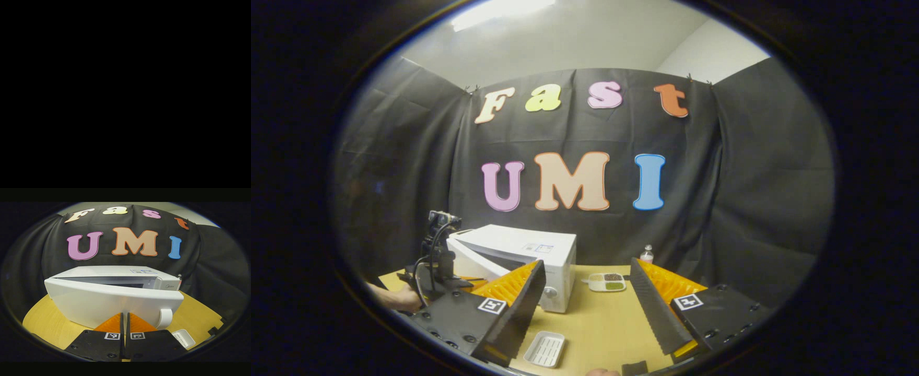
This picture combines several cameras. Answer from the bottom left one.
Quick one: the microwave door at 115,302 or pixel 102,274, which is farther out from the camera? pixel 102,274
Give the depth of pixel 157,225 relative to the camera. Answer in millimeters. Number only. 508
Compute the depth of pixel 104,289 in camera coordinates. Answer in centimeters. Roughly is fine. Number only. 14
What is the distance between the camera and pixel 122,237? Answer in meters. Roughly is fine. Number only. 0.54
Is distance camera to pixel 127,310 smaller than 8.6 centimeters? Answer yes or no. no
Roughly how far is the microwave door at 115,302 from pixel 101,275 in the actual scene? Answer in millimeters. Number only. 108
